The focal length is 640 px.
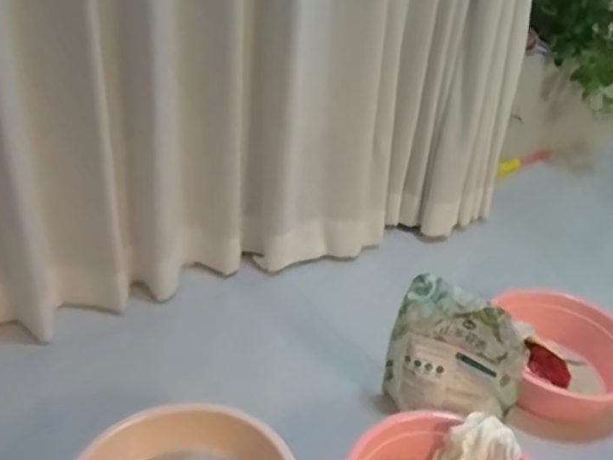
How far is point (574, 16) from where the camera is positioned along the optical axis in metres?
1.92

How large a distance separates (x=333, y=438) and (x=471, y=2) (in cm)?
98.9

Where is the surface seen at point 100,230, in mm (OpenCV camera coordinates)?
(-378, 1, 1177)

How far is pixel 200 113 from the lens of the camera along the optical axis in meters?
1.29

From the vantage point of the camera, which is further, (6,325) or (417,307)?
(6,325)

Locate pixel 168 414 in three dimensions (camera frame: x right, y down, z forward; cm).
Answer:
(-20.5, 27.3, 94.6)

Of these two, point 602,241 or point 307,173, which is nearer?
point 307,173

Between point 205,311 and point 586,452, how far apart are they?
770mm

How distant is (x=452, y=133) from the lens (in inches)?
60.27

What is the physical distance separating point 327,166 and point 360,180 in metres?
0.09

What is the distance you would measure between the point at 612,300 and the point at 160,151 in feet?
6.00

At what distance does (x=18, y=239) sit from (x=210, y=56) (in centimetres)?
49.9

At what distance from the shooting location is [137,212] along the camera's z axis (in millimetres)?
1324

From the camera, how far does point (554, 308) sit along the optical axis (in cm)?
131.3

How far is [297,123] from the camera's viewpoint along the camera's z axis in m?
1.37

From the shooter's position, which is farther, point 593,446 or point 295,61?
point 295,61

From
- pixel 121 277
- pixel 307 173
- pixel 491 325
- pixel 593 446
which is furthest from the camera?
pixel 307 173

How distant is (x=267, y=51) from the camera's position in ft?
4.29

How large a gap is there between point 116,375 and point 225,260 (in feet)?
1.06

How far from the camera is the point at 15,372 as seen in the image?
1.19 m

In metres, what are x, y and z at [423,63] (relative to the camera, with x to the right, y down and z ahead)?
(0.266, -0.381, 1.464)

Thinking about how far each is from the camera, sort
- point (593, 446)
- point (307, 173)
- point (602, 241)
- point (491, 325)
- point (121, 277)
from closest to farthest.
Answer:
point (491, 325)
point (593, 446)
point (121, 277)
point (307, 173)
point (602, 241)

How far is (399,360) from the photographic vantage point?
1.10m
